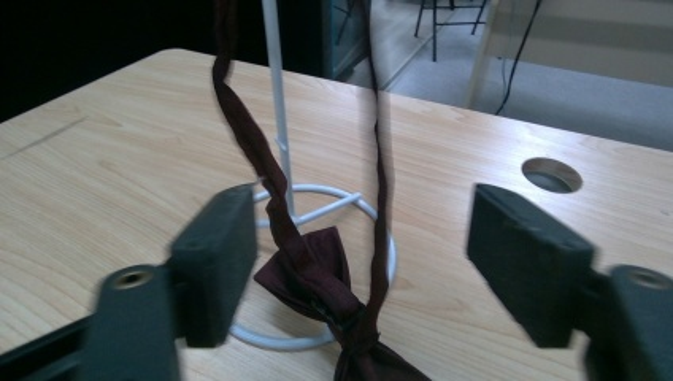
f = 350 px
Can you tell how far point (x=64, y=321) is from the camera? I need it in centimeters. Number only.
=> 20.6
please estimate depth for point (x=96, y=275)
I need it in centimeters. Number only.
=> 22.9
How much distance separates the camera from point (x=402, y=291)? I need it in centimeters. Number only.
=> 22.3
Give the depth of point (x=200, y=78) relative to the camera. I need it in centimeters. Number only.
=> 44.8
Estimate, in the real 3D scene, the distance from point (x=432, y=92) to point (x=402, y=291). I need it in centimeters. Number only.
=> 194.6
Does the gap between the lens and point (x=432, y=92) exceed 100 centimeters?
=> yes
